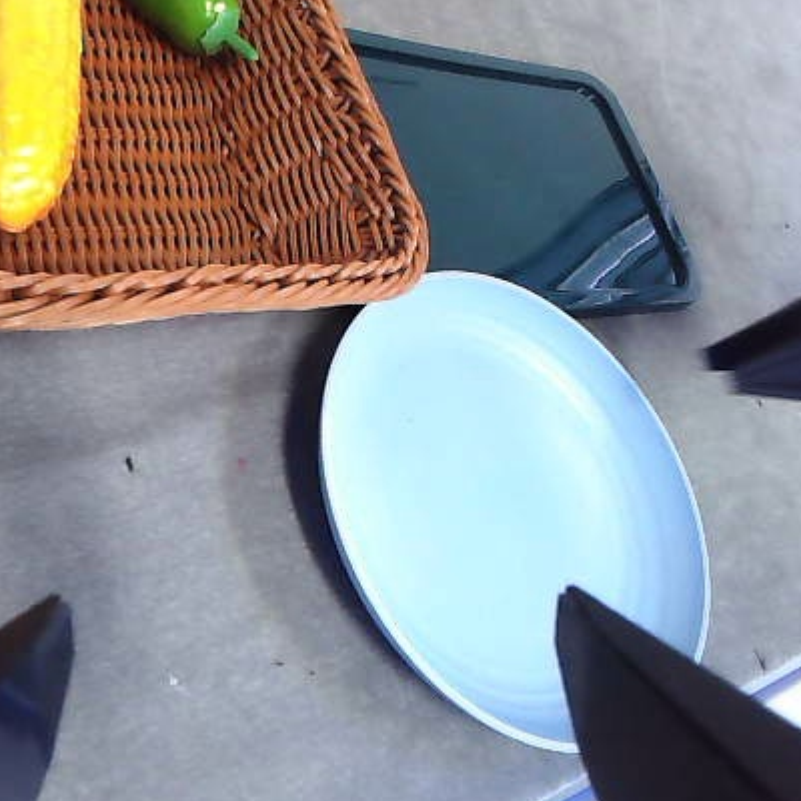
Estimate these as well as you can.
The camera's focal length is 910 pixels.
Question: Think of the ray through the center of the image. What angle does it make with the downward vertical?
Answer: 44 degrees.

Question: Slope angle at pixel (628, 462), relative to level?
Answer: 36 degrees.

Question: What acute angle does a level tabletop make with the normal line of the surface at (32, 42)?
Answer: 82 degrees.

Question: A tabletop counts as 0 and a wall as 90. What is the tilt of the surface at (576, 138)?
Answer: 0 degrees.

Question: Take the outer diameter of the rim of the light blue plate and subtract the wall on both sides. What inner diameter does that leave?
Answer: 193 millimetres.

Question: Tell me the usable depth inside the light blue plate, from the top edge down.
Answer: 19 millimetres.

